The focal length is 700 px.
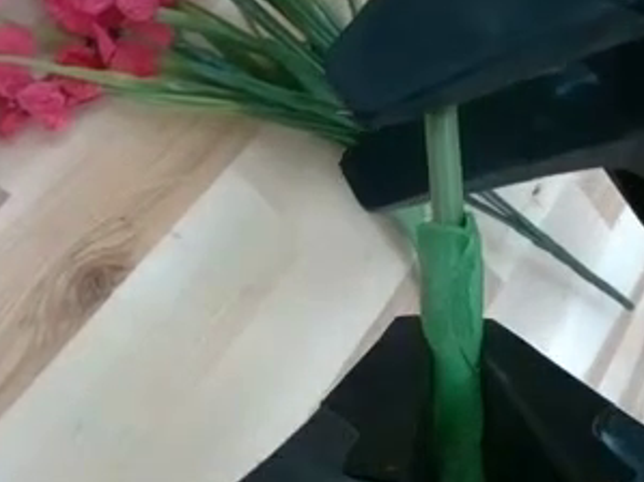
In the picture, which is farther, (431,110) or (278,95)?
(278,95)

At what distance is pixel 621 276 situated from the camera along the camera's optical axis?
0.369 metres

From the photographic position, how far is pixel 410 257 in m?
0.299

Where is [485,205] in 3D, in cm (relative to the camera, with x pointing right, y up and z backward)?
(7.6, 1.6, -31.7)

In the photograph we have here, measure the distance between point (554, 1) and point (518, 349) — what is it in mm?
45

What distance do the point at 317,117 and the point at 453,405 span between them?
184 millimetres

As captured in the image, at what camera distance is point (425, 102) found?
0.294 feet

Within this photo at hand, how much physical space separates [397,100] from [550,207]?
0.902ft

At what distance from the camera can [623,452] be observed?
2.45 inches

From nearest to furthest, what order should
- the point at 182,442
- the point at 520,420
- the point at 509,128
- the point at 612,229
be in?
the point at 520,420 < the point at 509,128 < the point at 182,442 < the point at 612,229

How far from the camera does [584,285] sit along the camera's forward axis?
0.355m

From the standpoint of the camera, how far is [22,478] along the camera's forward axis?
223mm

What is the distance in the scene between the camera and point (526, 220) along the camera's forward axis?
330 mm

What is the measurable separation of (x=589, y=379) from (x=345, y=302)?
0.510ft

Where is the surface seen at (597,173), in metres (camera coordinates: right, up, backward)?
(0.148, 0.036, -0.363)

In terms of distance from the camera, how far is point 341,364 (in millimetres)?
281

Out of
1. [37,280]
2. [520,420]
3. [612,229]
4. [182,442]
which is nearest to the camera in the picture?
[520,420]

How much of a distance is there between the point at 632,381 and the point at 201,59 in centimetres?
28.6

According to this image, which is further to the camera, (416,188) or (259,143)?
(259,143)

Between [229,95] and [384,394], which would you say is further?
[229,95]

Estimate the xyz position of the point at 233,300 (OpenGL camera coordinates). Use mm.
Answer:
(-32, -22, -259)

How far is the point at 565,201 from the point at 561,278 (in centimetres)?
4.0

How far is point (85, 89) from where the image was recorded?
0.220 meters
